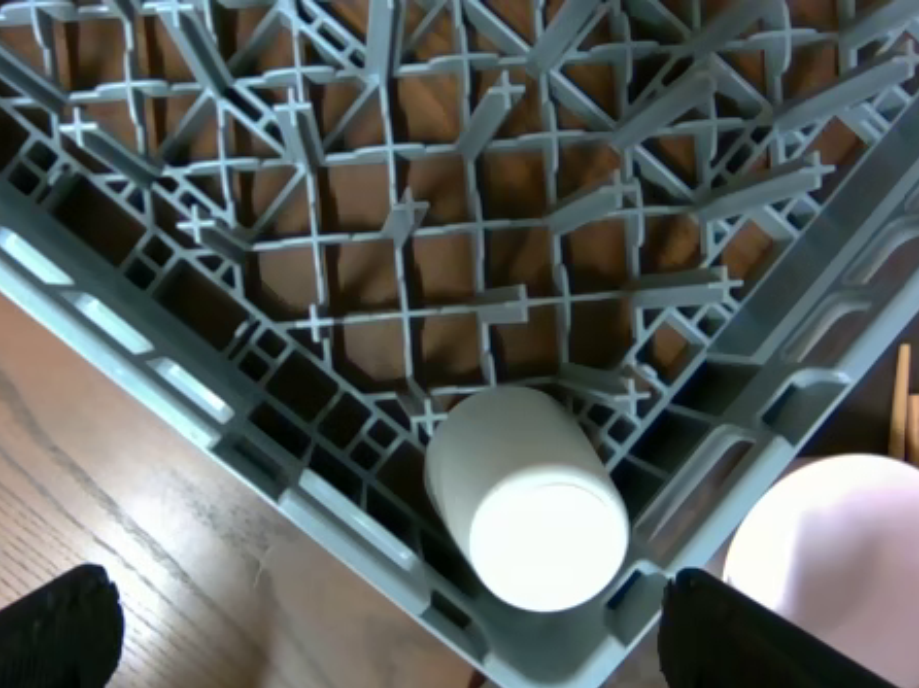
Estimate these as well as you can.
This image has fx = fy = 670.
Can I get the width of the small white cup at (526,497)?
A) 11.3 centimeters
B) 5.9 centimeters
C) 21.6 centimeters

B) 5.9 centimeters

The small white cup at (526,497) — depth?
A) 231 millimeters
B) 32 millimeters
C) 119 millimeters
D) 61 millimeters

A) 231 millimeters

